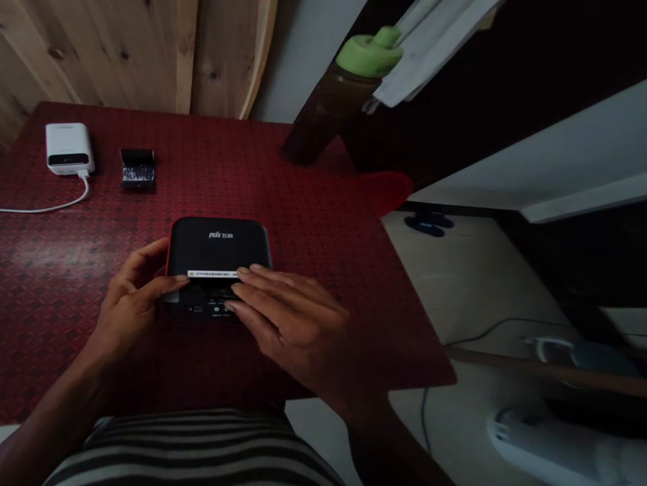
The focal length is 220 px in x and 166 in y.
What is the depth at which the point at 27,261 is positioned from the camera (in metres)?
0.156

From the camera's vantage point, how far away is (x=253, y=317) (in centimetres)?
18.8

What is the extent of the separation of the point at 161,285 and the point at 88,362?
98 millimetres

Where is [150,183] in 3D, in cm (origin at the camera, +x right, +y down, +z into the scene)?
(-27.7, -13.9, 29.0)

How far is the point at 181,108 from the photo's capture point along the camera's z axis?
471mm

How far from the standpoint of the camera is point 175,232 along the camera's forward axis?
20.6cm

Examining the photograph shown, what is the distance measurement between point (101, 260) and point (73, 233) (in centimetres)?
7.5

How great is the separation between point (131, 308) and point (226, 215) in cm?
27.1

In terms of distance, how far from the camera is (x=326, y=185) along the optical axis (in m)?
0.527

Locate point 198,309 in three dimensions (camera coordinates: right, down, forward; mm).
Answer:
(-113, 88, 187)

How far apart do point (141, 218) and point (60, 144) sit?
0.231m

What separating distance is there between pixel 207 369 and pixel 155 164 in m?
0.458

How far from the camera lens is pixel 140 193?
0.951 ft

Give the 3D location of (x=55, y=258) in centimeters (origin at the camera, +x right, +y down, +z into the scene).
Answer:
(-35.6, 3.3, 17.9)

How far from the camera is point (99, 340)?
0.385ft

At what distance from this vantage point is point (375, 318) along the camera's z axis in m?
0.425

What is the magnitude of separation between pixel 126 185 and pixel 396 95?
30.46 inches

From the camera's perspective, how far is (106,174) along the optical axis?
266mm
